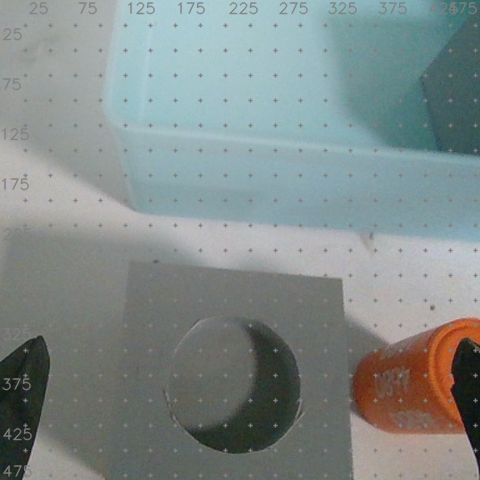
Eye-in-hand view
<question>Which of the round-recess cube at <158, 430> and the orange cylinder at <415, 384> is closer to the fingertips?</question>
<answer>the round-recess cube</answer>
